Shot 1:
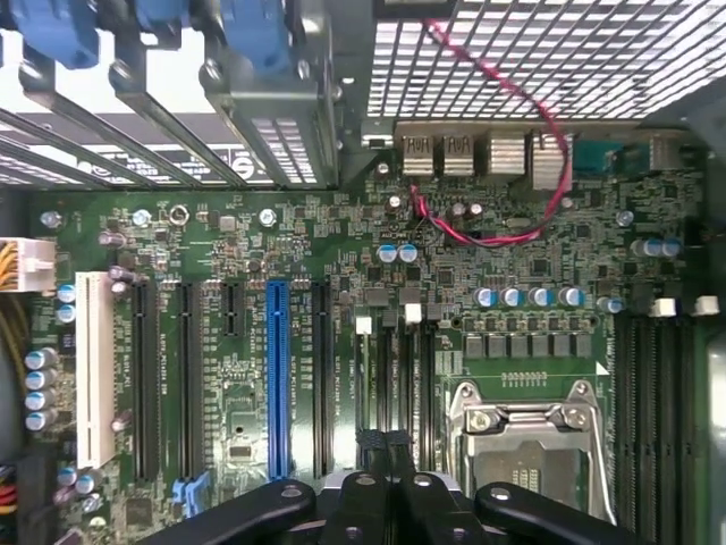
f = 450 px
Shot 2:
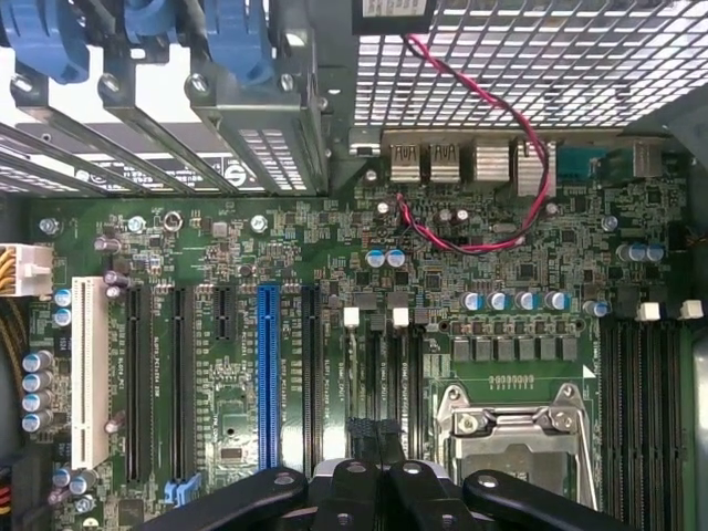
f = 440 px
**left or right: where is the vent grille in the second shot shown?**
right

